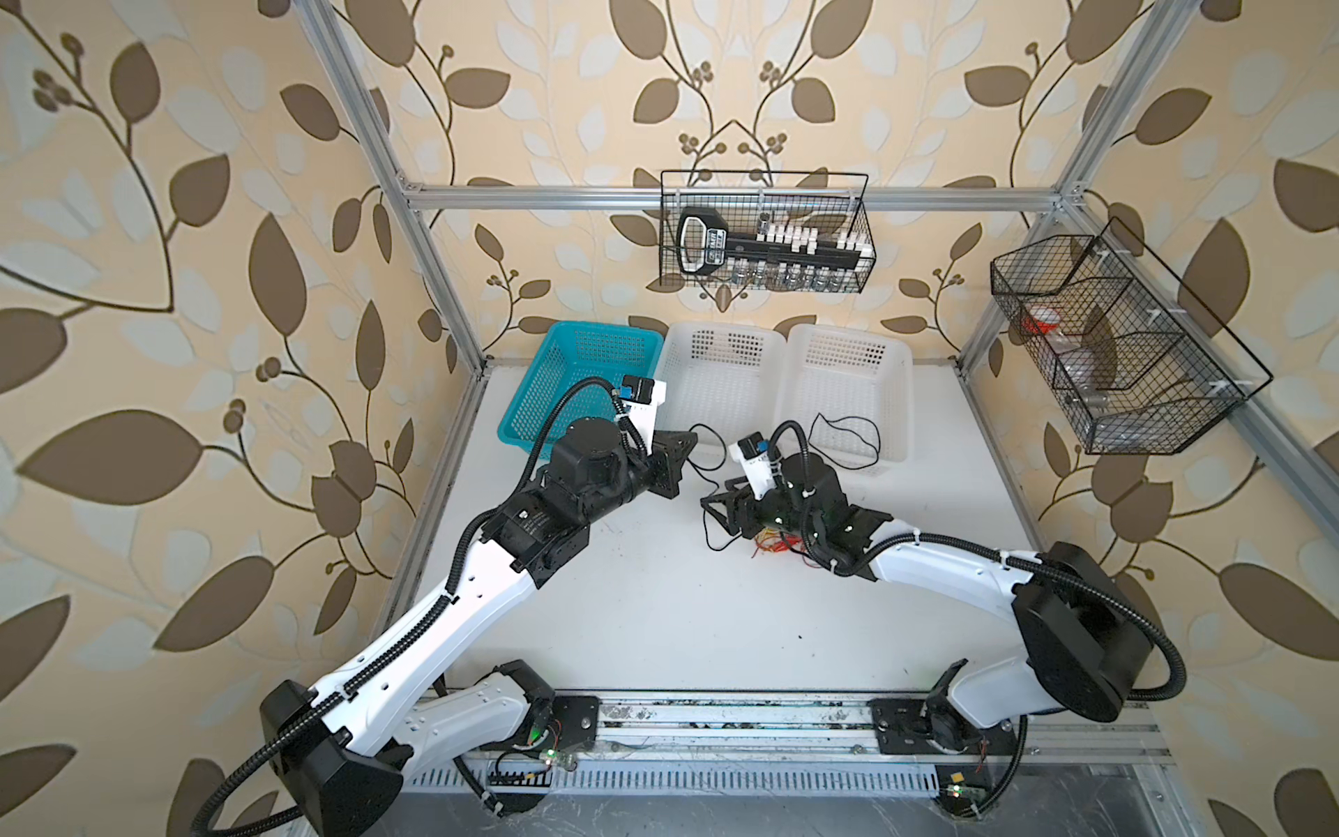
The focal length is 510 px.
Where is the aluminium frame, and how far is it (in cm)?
(434, 256), 102.8 cm
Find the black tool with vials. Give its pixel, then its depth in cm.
(784, 254), 83.8 cm
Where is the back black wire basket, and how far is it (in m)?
(720, 229), 0.834 m
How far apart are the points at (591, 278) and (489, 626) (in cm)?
76.7
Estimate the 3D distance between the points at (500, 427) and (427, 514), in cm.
24.8
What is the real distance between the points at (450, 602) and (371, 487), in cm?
55.3
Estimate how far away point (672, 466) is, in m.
0.595
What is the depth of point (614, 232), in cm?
99.9
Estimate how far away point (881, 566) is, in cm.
60.1
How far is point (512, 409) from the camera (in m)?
1.006
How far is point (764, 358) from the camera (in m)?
1.161
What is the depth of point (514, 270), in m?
1.075
